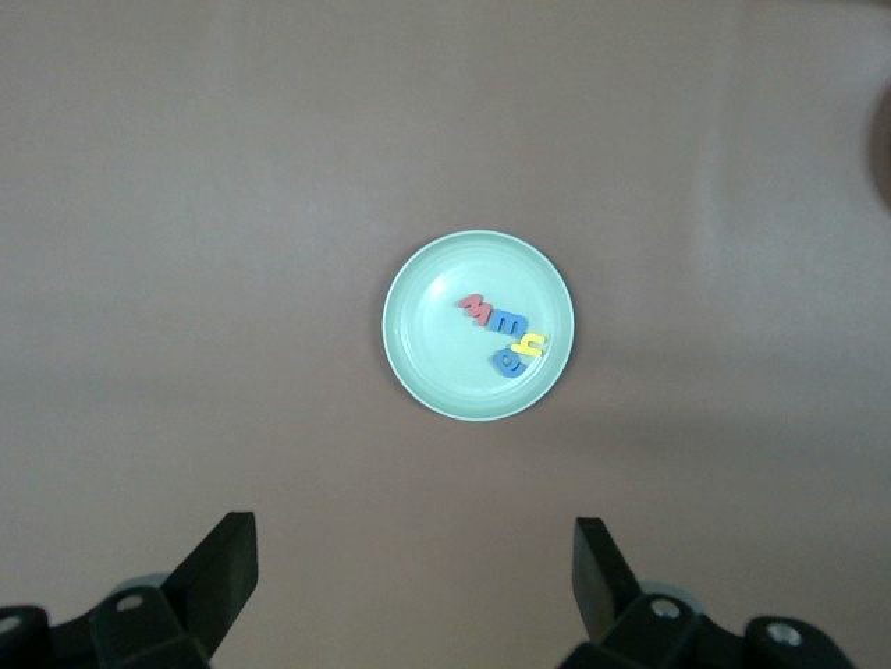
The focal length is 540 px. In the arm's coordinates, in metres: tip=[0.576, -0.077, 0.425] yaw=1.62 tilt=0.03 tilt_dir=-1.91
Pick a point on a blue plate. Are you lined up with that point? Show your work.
Blue plate: pixel (453, 358)
Where the gripper would land: (453, 368)
Offset right in the image ≈ -0.002 m
Offset up in the image ≈ 0.010 m
Image right, in the arm's axes = (cos(yaw), sin(yaw)) = (cos(1.62), sin(1.62)) = (-0.049, 0.999)
Image up, in the arm's axes = (-sin(yaw), cos(yaw)) = (-0.999, -0.049)
Move = offset right * image right + offset up * image up = -0.002 * (-0.049, 0.999) + 0.010 * (-0.999, -0.049) = (-0.010, -0.002) m
Goal = tip + move = (0.576, -0.077) + (-0.010, -0.002) = (0.566, -0.079) m
Distance to move = sqrt((-0.010)^2 + (-0.002)^2) = 0.010 m
Lined up (within 0.02 m)? 0.010 < 0.02, so yes
